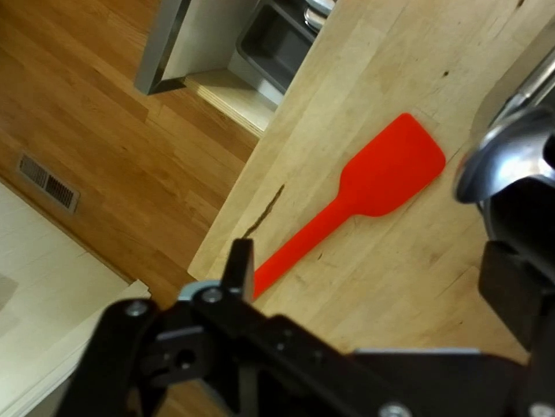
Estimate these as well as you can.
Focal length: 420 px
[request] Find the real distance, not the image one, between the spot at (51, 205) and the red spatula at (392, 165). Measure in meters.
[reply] approx 1.90 m
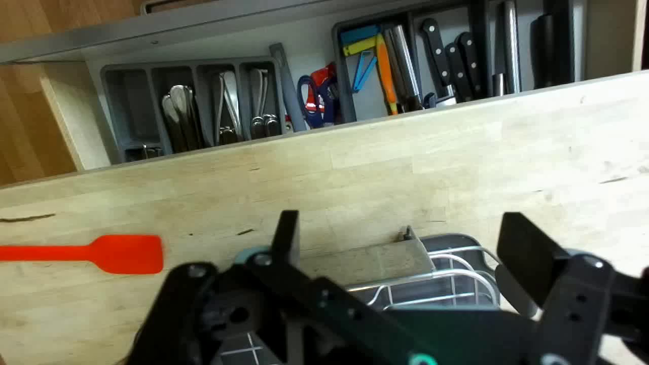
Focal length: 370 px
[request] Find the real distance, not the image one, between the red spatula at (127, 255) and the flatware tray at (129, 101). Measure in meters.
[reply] approx 0.25 m
